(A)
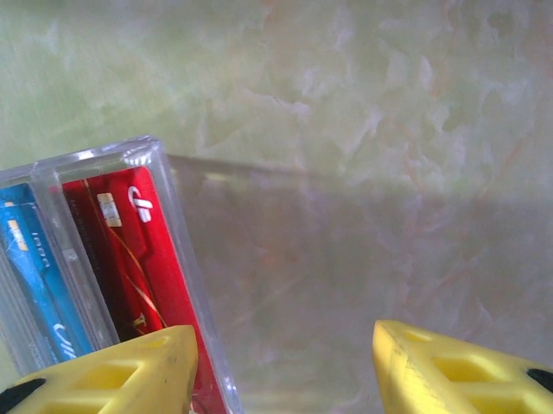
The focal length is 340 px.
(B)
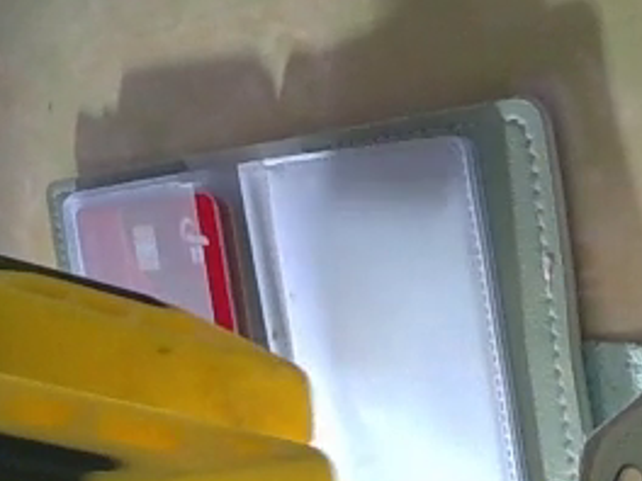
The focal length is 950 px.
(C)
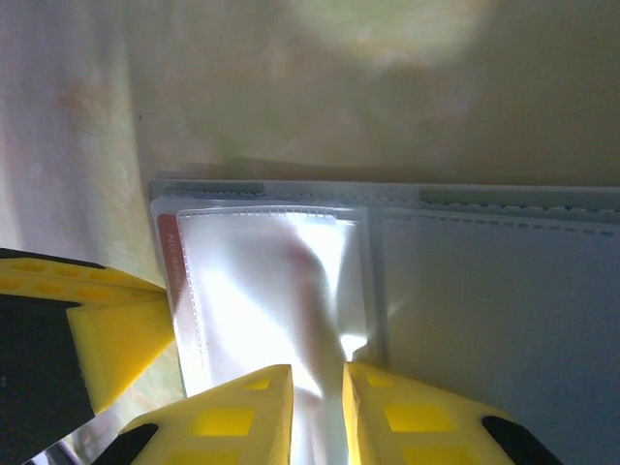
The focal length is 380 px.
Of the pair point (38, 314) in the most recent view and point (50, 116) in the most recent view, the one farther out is point (50, 116) in the most recent view.
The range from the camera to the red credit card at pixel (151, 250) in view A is 0.099 m.
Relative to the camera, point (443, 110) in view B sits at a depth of 0.170 m.
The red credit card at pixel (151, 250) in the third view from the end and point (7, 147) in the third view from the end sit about 0.084 m from each other.
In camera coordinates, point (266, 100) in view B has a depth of 0.204 m.
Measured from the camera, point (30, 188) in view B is 0.285 m away.
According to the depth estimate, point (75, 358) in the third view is 0.108 m from the camera.
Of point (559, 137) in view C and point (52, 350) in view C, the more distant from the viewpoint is point (52, 350) in view C.
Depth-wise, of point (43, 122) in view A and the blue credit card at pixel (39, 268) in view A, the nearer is the blue credit card at pixel (39, 268) in view A.
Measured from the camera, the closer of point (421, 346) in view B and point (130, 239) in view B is point (421, 346) in view B.
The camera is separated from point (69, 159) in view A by 0.093 m.
